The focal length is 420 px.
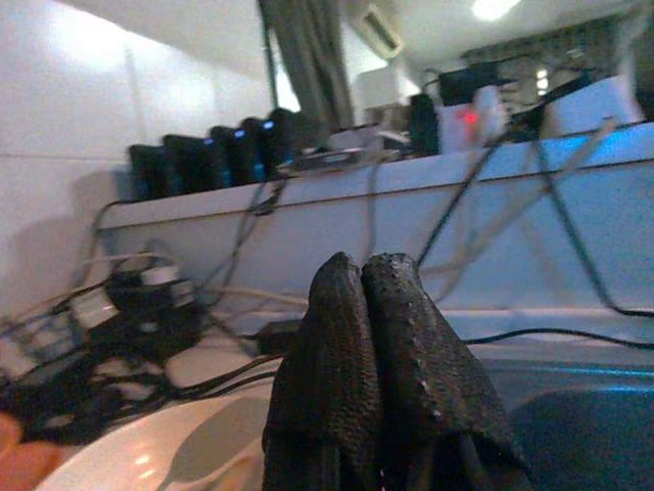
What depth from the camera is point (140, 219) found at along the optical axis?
702mm

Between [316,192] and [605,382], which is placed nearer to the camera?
[605,382]

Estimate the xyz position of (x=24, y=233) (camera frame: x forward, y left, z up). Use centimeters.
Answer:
(63.8, 47.3, 1.8)

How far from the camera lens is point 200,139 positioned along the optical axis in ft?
2.403

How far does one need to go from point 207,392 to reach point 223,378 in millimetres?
23

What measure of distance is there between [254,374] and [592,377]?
0.358m

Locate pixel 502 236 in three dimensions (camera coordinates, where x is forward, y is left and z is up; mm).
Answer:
(465, -196, 9)

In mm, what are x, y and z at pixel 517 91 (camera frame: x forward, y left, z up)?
(482, -222, 181)

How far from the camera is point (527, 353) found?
1.468 feet

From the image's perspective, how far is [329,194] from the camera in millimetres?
539

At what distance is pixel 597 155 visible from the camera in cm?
41.1

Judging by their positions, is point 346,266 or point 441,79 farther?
point 441,79

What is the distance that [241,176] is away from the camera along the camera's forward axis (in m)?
0.675

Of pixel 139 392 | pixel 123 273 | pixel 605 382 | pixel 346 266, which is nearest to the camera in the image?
pixel 346 266

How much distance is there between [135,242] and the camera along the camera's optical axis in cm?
73.4

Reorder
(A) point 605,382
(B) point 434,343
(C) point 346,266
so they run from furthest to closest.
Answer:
1. (A) point 605,382
2. (C) point 346,266
3. (B) point 434,343

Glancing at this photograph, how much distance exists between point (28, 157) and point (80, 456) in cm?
58.0

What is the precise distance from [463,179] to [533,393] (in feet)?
0.757

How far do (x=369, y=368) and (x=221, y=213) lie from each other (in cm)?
59.2

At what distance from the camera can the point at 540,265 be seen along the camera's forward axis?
45.6 cm

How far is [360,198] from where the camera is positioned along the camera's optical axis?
0.529m

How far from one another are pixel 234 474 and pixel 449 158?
376 millimetres
